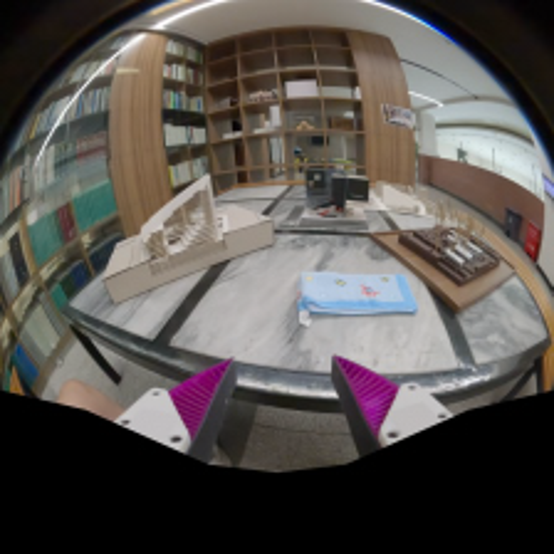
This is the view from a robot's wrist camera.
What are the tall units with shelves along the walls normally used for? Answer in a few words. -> Storing and displaying books
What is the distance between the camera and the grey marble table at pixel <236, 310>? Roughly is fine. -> The grey marble table at pixel <236, 310> sits about 44 centimeters away.
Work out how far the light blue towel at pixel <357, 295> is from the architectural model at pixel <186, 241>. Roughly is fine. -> The distance is about 46 centimeters.
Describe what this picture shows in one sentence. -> A gripper with magenta-lined fingers faces a marble-topped table holding a folded light blue cloth and architectural-looking models, in a room lined with bookshelves.
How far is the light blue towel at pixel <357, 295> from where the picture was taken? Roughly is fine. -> That's 42 centimeters.
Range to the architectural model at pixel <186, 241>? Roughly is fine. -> Roughly 57 centimeters.
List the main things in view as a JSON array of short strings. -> ["marble table", "folded light blue towel", "white architectural model", "brown model on a wooden board", "bookshelves", "books", "gripper fingers"]
